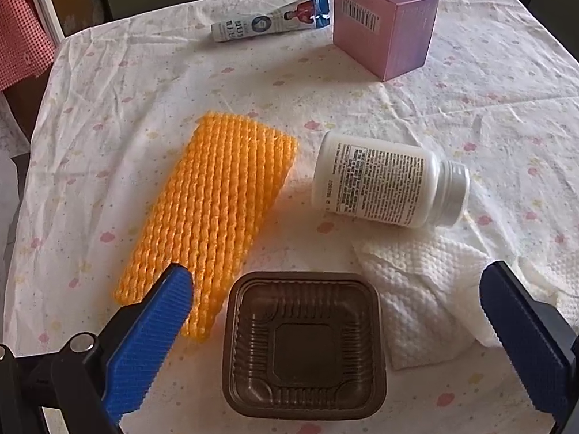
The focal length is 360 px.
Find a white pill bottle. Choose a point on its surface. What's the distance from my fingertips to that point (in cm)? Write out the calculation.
Where the fingertips would meet: at (331, 264), depth ≈ 13.1 cm
White pill bottle: at (365, 177), depth ≈ 18.3 cm
Ahead = object depth − fingertip depth = 18.3 − 13.1 = 5.2 cm
Right of the fingertips ≈ 1.8 cm
Down from the fingertips ≈ -3.2 cm
Straight-line distance = √(ahead² + right² + down²) = √(5.2² + 1.8² + (-3.2)²) = 6.4 cm
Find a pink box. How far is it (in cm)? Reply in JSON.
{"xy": [385, 13], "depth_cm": 25.6}
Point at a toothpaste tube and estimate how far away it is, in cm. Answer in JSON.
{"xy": [311, 11], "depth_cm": 34.0}
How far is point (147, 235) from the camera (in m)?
0.170
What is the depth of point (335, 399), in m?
0.148
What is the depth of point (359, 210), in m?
0.190
